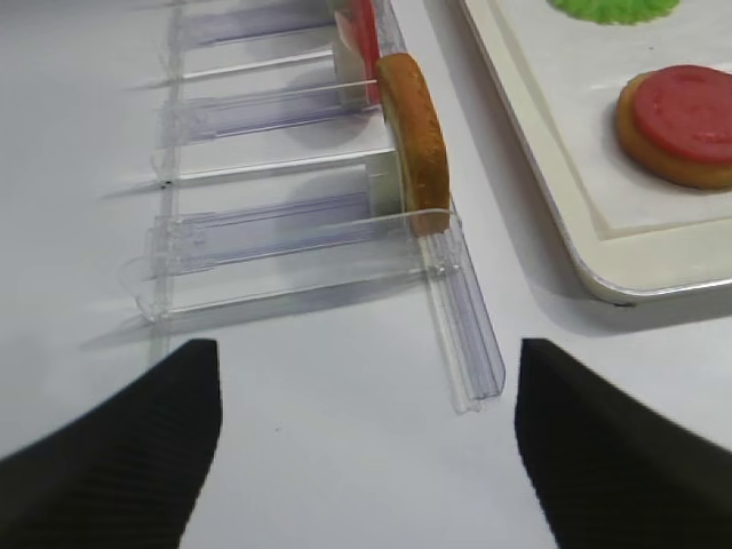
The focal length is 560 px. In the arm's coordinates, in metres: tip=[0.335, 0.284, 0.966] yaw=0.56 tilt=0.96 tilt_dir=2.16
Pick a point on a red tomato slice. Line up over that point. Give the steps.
Red tomato slice: pixel (682, 103)
Going straight down, the gripper lands at: (385, 507)
Error right in the picture ≈ 0.193 m
Error up in the picture ≈ 0.227 m
Picture right, in the arm's axes = (cos(yaw), sin(yaw)) = (cos(0.56), sin(0.56)) = (0.847, 0.531)
Picture up, in the arm's axes = (-sin(yaw), cos(yaw)) = (-0.531, 0.847)
Move = error right × picture right + error up × picture up = 0.193 × (0.847, 0.531) + 0.227 × (-0.531, 0.847) = (0.043, 0.295) m
Target = tip + move = (0.335, 0.284) + (0.043, 0.295) = (0.378, 0.579) m
Length of the move = √(0.043² + 0.295²) = 0.298 m
Already lined up (within 0.02 m)? 0.298 ≥ 0.02, so no
